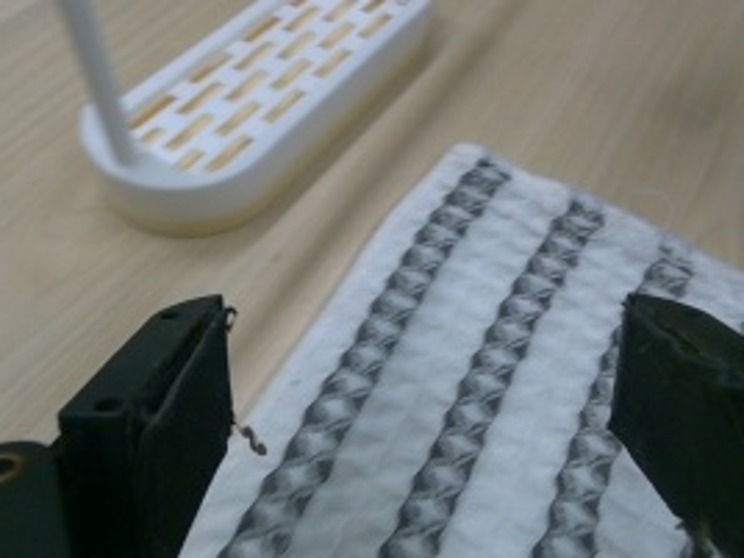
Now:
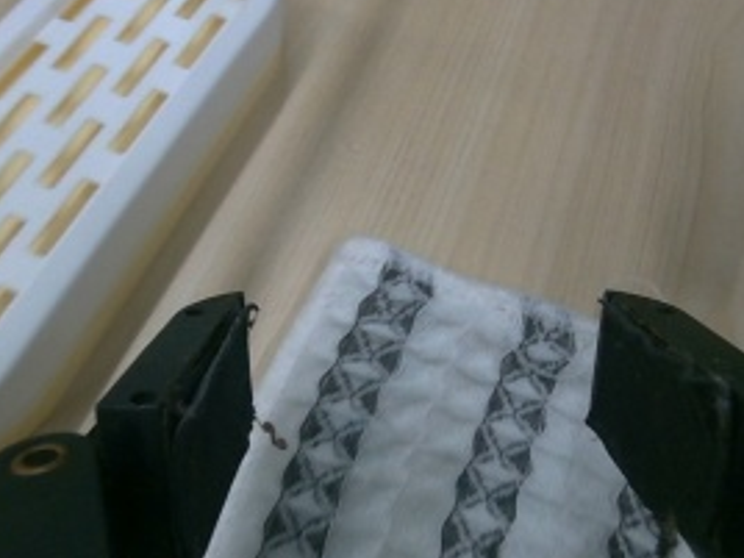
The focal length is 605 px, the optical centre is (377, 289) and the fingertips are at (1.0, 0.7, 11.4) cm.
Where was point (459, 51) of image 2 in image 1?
[546, 56]
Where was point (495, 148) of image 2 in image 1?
[565, 113]
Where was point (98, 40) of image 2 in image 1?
[312, 18]
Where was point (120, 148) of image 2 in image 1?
[320, 75]
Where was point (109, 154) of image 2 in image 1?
[313, 77]
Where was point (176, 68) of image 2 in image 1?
[357, 38]
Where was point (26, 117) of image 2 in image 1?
[265, 54]
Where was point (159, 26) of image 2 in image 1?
[350, 15]
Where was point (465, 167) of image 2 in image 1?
[542, 120]
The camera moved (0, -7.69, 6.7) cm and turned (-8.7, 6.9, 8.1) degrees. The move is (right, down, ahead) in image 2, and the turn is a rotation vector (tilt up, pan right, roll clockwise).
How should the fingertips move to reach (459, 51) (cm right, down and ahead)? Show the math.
Same point in image 1: (546, 56)
Lens distortion: small
With the camera's turn undone = (546, 56) rotated by (8.7, -6.9, -8.1) degrees = (437, -68)
Shift in y = -68 - 51 = -119 px
Pixels from centre = -68 - 289 = -357 px
Depth = (focal length · move down - pixels from centre · move ahead) / shift = (605 · (-7.69) - (-357) · 6.7) / (-119) = (-4652.45 - (-2391.9)) / (-119) = -2260.55 / (-119) = 19.0 cm
Right of the camera = (x - centre x) · depth / focal length = (459 - 377) · 19.0 / 605 = 2.6 cm
Down from the camera = (y - centre y) · depth / focal length = (51 - 289) · 19.0 / 605 = -7.5 cm
From the fingertips = (right, down, depth) - fingertips = (2.6, -7.5, 19.0) - (1.0, 0.7, 11.4) = (1.6, -8.2, 7.6) cm
Would the fingertips close on that exact spot? no
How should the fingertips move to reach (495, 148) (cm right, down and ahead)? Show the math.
Same point in image 1: (565, 113)
Lens distortion: small
With the camera's turn undone = (565, 113) rotated by (8.7, -6.9, -8.1) degrees = (463, -6)
Shift in y = -6 - 148 = -154 px
Pixels from centre = -6 - 289 = -295 px
Depth = (focal length · move down - pixels from centre · move ahead) / shift = (605 · (-7.69) - (-295) · 6.7) / (-154) = (-4652.45 - (-1976.5)) / (-154) = -2675.95 / (-154) = 17.4 cm
Right of the camera = (x - centre x) · depth / focal length = (495 - 377) · 17.4 / 605 = 3.4 cm
Down from the camera = (y - centre y) · depth / focal length = (148 - 289) · 17.4 / 605 = -4.1 cm
From the fingertips = (right, down, depth) - fingertips = (3.4, -4.1, 17.4) - (1.0, 0.7, 11.4) = (2.4, -4.8, 6.0) cm
Would the fingertips close on that exact spot? no
